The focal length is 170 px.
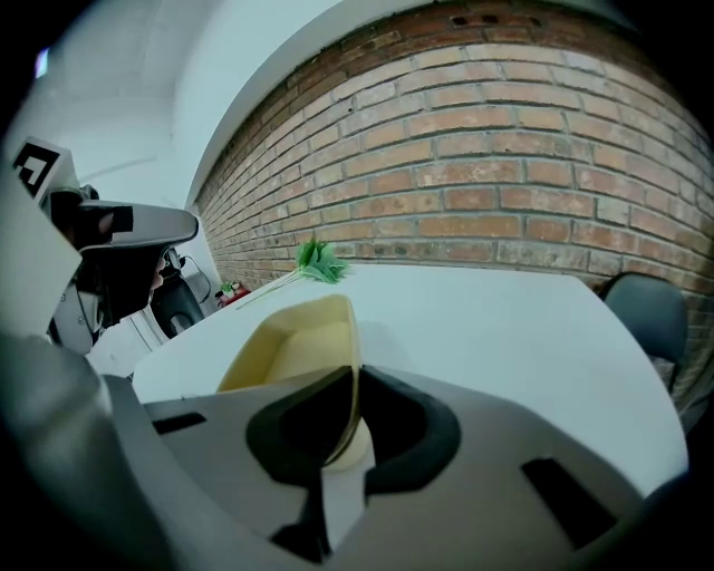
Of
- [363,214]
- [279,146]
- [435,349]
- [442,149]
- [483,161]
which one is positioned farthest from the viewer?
[279,146]

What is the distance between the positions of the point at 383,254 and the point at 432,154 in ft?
0.898

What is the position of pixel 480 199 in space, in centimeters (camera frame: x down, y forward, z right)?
(-17.5, 28.2, 25.4)

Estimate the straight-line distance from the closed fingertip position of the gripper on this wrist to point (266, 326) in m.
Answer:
0.118

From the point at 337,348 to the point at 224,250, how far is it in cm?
148.1

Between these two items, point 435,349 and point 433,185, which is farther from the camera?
point 433,185

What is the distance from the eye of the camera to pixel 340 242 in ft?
1.698

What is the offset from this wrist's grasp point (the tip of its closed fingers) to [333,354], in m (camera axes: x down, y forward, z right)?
(0.017, 0.052, -0.017)

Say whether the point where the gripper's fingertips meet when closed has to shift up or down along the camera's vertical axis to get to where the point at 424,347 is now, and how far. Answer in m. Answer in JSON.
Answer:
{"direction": "down", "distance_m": 0.022}

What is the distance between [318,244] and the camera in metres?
0.416

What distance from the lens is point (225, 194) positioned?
2.673 ft

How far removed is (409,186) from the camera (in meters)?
0.348

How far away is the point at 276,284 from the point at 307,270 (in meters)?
0.135

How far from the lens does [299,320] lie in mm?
189

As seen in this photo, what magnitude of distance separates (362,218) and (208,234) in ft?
5.763

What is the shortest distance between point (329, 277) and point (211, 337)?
0.282 m

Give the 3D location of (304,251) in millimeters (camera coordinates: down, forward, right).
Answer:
(-79, 400, -132)

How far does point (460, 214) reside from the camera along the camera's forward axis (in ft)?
1.041

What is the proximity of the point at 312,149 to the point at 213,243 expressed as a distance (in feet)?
4.915

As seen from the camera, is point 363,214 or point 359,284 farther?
point 363,214

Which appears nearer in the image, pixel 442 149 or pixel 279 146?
pixel 442 149

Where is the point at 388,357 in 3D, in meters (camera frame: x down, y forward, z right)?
(0.084, 0.180, 0.035)

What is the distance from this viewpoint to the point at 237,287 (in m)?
1.138

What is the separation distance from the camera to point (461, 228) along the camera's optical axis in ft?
1.074

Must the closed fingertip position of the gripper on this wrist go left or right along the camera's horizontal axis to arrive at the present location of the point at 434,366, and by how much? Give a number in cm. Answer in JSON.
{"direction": "right", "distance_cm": 8.7}

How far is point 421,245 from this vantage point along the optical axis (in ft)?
1.289

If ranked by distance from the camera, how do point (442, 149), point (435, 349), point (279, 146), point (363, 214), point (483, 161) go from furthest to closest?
1. point (279, 146)
2. point (363, 214)
3. point (442, 149)
4. point (483, 161)
5. point (435, 349)
